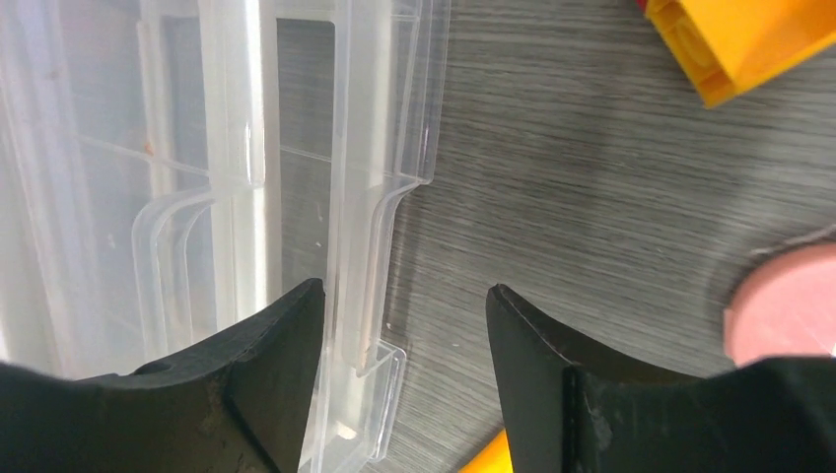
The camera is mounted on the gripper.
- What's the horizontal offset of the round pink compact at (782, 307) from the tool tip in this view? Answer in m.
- Just about 0.11 metres right.
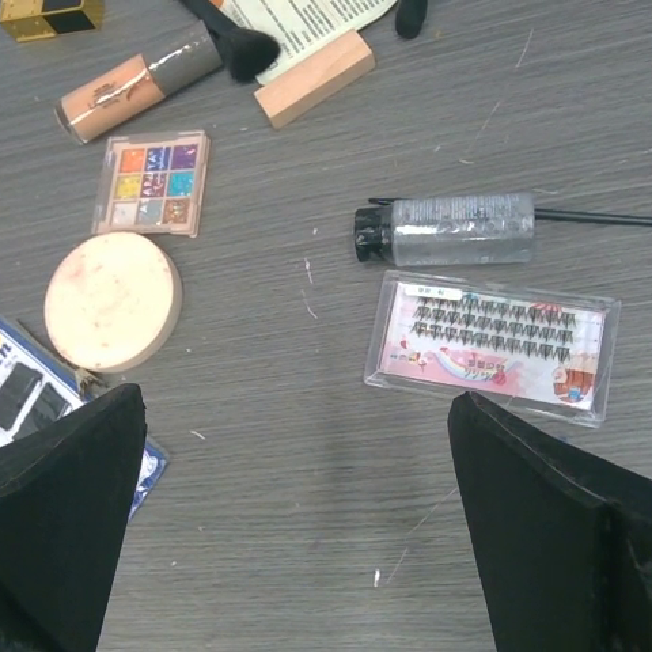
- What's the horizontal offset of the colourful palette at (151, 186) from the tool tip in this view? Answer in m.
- Just about 0.10 metres left.
